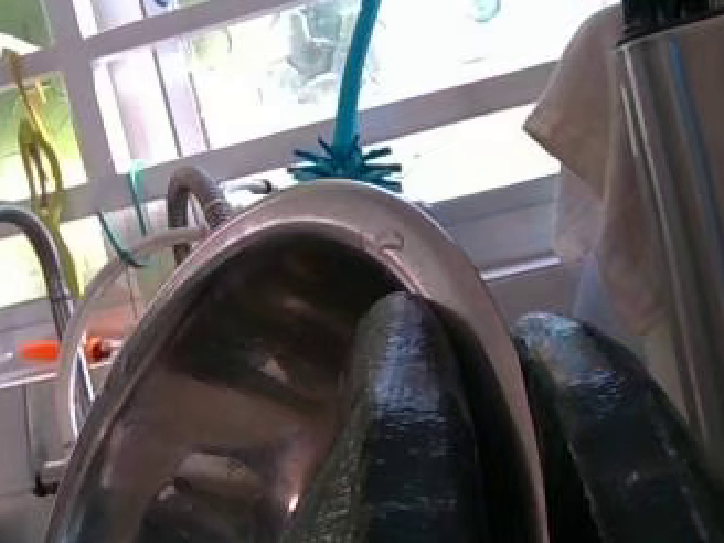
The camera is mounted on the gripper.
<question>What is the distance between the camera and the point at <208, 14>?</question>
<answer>It's roughly 65.8 cm from the lens.</answer>
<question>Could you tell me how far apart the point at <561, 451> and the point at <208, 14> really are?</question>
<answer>I'd say 63.5 cm.</answer>
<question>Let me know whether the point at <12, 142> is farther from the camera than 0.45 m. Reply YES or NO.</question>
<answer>YES</answer>
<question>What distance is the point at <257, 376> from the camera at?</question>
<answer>The camera is 17.2 cm from the point at <257, 376>.</answer>
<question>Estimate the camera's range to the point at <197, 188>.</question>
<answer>Maybe 51.4 cm.</answer>
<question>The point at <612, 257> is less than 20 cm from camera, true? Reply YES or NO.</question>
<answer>NO</answer>
